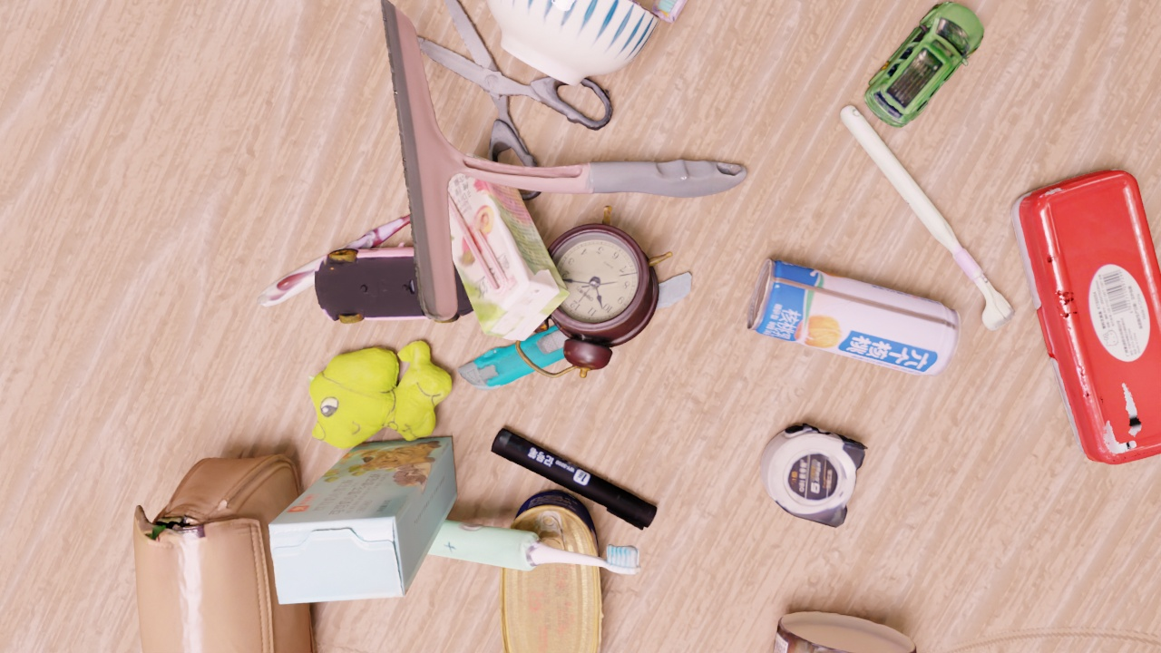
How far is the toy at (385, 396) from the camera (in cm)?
61.3
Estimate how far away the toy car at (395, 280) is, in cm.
60.3
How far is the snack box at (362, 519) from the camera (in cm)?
55.0
